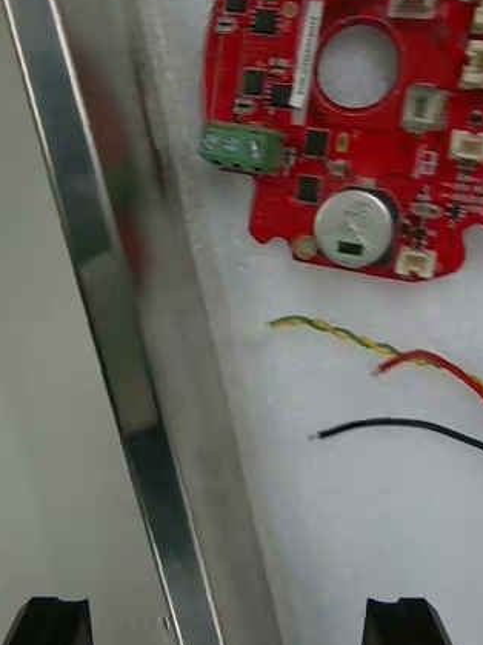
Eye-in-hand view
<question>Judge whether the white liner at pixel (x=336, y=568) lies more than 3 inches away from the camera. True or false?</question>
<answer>True.</answer>
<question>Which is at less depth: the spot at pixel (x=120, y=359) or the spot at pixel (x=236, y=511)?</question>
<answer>The spot at pixel (x=120, y=359).</answer>
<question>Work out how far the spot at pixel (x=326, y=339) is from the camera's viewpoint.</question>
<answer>6.1 inches.</answer>
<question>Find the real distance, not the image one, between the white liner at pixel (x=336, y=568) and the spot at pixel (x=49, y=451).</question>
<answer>3.5 inches.</answer>
